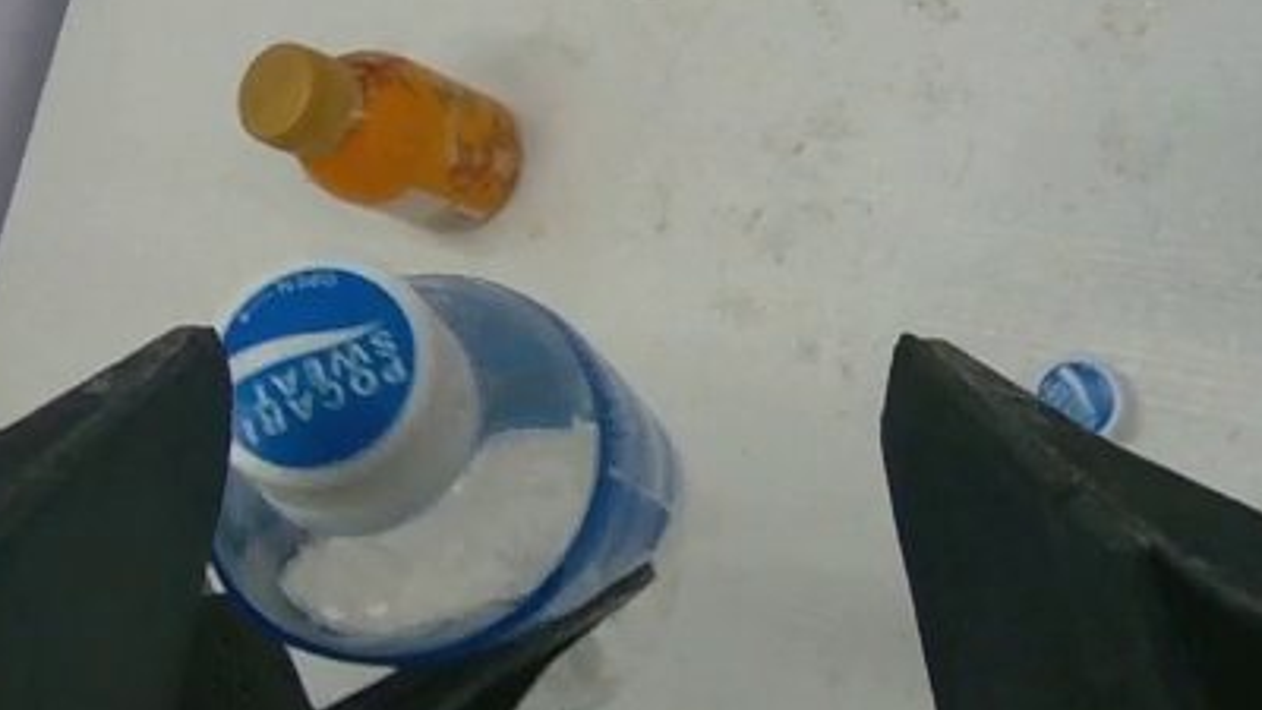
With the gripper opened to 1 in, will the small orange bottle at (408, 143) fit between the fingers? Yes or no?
no

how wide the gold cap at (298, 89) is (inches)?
Roughly 1.7 in.

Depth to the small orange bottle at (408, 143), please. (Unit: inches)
About 21.2 in from the camera.

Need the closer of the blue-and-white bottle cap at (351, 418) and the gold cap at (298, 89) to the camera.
The blue-and-white bottle cap is nearer the lens.

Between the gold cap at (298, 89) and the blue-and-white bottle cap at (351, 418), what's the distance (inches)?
Looks like 14.2 in.

